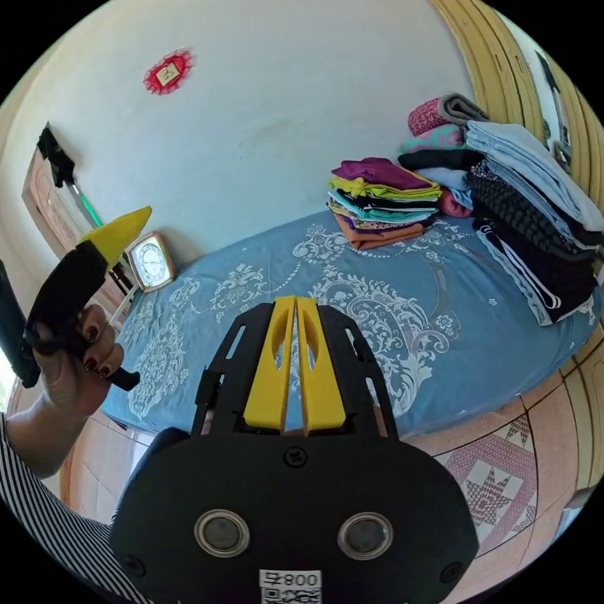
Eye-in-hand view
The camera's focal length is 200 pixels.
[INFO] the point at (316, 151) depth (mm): 1132
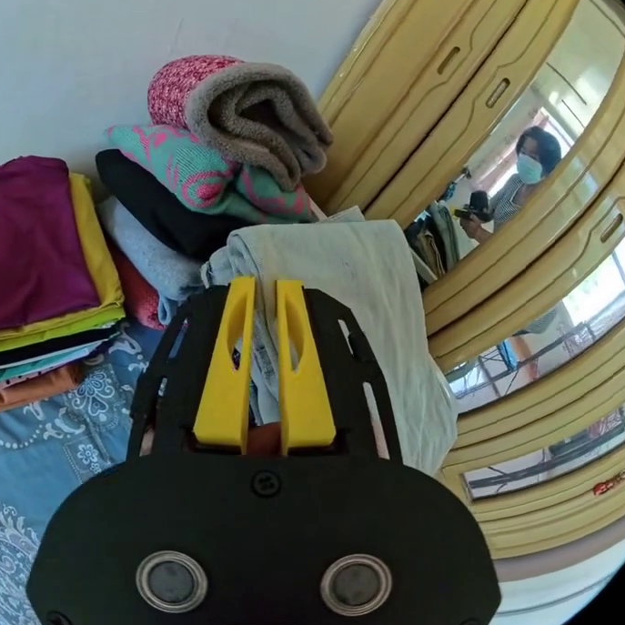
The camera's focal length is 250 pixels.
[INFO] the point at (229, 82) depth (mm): 257
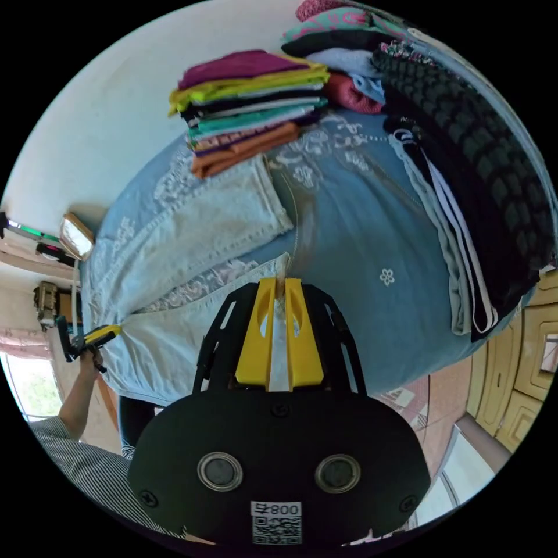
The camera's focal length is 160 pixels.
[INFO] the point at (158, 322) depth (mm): 470
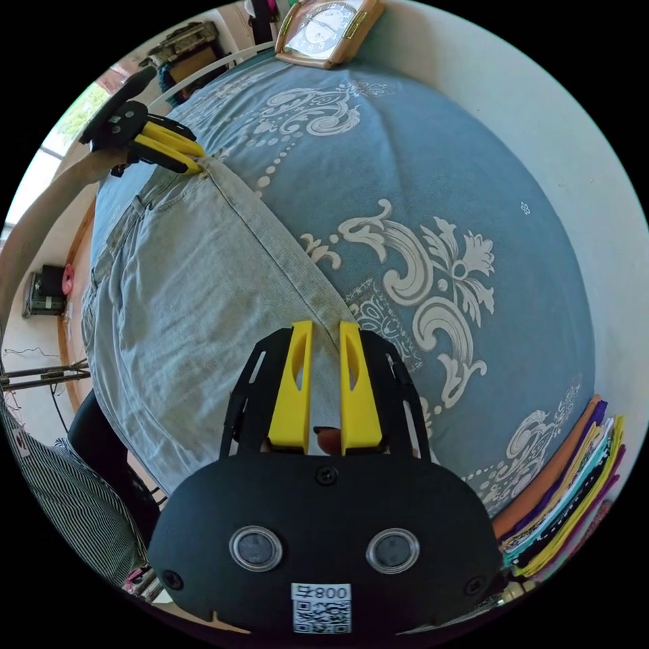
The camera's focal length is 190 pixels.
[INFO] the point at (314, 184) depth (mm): 271
